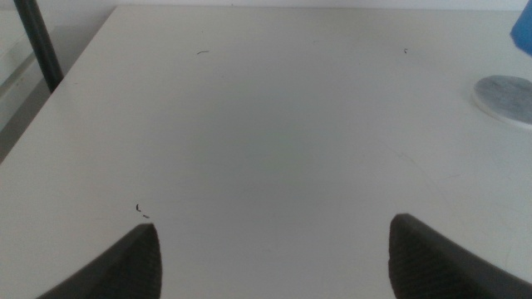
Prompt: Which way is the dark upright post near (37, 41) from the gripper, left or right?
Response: Looks like left.

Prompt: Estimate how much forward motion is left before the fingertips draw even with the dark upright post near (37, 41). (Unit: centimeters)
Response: It's 28.5 cm.

